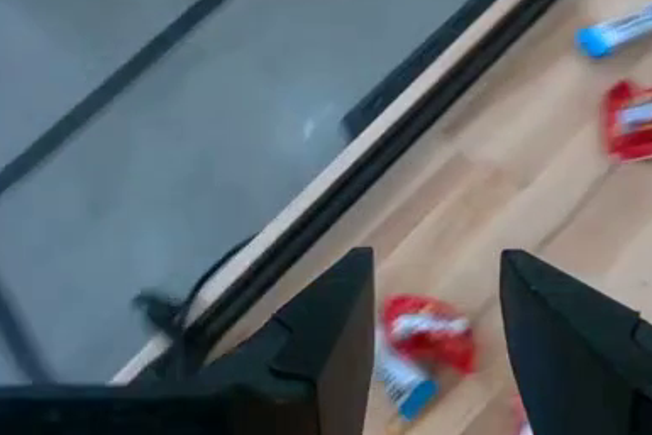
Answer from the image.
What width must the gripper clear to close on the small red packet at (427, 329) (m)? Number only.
0.045
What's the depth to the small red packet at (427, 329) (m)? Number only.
0.391
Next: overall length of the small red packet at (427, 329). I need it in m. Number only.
0.068
